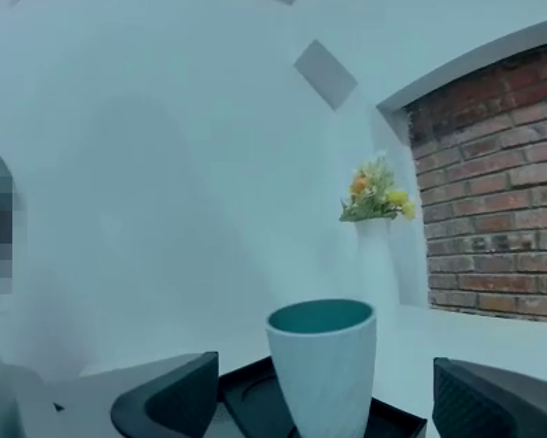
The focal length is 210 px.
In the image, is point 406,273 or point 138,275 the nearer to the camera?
point 138,275

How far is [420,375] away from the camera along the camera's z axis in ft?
0.600

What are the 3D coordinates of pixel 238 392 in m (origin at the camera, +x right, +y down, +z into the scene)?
(-0.054, 0.209, 0.207)

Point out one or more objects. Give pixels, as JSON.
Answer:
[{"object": "cup", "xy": [323, 371]}]

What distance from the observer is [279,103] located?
664 mm

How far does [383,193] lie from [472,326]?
0.328 m

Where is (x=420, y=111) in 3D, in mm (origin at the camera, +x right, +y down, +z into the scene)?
(501, -411, 594)

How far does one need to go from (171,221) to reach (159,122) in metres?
0.267

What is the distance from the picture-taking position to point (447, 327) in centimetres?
27.7

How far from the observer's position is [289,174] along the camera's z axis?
0.630 meters

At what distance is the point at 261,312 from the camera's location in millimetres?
524

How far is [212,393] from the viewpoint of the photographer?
6.8 cm

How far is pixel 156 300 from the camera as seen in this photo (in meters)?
0.447

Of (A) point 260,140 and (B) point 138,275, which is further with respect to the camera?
(A) point 260,140

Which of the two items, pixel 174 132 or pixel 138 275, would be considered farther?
pixel 174 132

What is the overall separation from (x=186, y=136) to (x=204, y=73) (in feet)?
0.755

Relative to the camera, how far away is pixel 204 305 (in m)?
0.482

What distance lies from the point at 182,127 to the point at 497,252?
0.928 m
